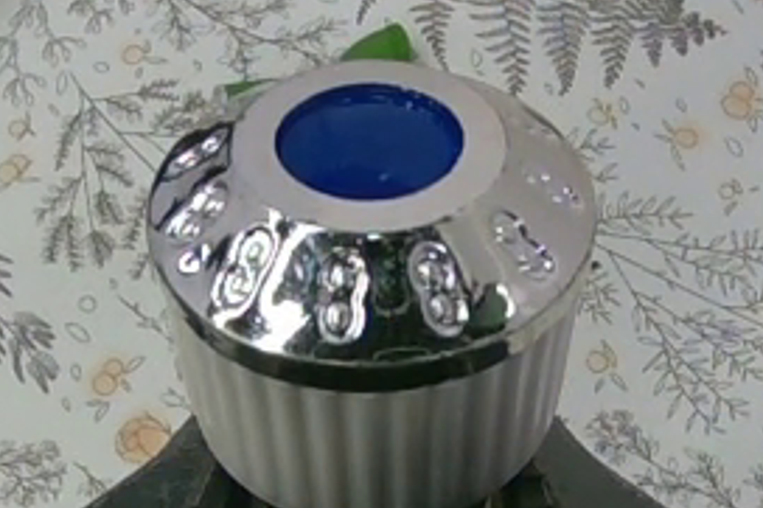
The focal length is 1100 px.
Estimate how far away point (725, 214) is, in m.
0.396
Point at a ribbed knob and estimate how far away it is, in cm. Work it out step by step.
Location: (374, 239)
Edges: (172, 294), (576, 294)
Apparent size = 576 - 172 = 404 px
Actual size: about 3.2 cm
Distance from the camera = focal length * actual size / apparent size = 1100 * 3.2 / 404 = 8.7 cm
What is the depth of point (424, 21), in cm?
44.2
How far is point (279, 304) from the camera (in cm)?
8.3
